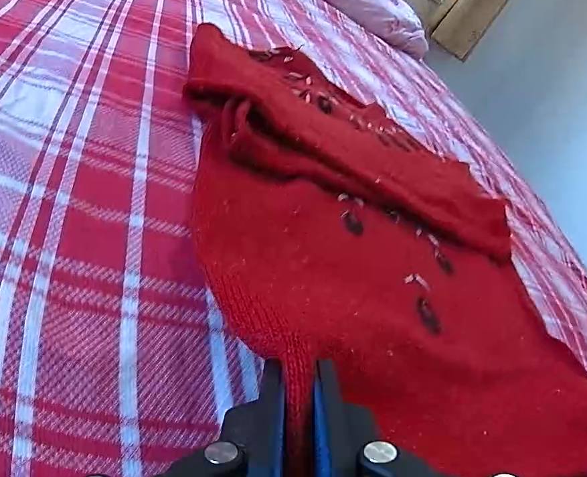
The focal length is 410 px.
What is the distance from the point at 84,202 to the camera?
0.618 ft

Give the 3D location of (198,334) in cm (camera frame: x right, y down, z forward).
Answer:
(-4.2, 4.2, 17.5)

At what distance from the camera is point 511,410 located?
9.45 inches

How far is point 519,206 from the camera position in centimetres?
73.1

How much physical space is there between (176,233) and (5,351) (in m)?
0.11

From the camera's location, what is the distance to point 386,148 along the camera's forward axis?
445mm

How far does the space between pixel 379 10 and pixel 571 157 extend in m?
1.24

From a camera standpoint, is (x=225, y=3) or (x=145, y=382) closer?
(x=145, y=382)

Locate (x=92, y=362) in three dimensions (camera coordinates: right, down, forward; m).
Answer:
(-0.077, 0.046, 0.139)

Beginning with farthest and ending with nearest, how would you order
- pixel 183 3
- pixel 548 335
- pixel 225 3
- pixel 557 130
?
pixel 557 130 > pixel 225 3 > pixel 183 3 > pixel 548 335

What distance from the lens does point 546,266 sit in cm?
52.4

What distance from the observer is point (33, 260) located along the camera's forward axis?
0.15m

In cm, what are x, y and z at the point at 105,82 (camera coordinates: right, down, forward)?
(-14.2, -12.1, 27.5)

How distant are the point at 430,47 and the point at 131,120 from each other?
6.772ft

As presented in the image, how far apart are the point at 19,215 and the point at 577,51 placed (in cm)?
254.3

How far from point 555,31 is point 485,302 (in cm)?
242.8

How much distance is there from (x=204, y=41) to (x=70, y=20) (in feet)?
0.46

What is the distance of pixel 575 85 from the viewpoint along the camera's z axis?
173.5 cm

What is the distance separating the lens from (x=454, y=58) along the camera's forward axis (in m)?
1.98

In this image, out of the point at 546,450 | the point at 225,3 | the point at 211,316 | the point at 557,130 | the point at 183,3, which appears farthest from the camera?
the point at 557,130

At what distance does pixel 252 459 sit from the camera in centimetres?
7.5

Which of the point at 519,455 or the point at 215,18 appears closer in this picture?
the point at 519,455

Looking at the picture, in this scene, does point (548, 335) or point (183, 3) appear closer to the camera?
point (548, 335)
